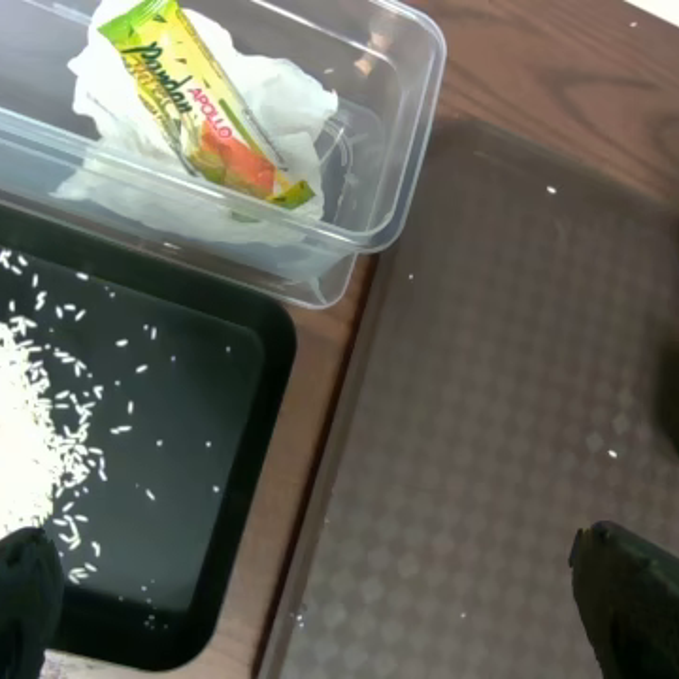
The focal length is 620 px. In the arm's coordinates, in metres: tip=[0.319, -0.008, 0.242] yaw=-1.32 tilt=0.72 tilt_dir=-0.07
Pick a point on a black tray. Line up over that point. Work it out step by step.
Black tray: at (142, 612)
Going straight down, the gripper lands at: (186, 499)
Offset right in the image ≈ -0.019 m
Offset up in the image ≈ -0.056 m
Image right, in the arm's axes = (cos(yaw), sin(yaw)) = (cos(-1.32), sin(-1.32)) = (0.248, -0.969)
Image up, in the arm's axes = (-sin(yaw), cos(yaw)) = (0.969, 0.248)
Move = offset right · image right + offset up · image up = -0.019 · (0.248, -0.969) + (-0.056) · (0.969, 0.248) = (-0.059, 0.005) m
New position = tip + move = (0.319, -0.008) + (-0.059, 0.005) = (0.260, -0.003) m
Distance to move = √((-0.059)² + 0.005²) = 0.059 m
Lined up to begin with (within 0.02 m)? 0.059 ≥ 0.02, so no
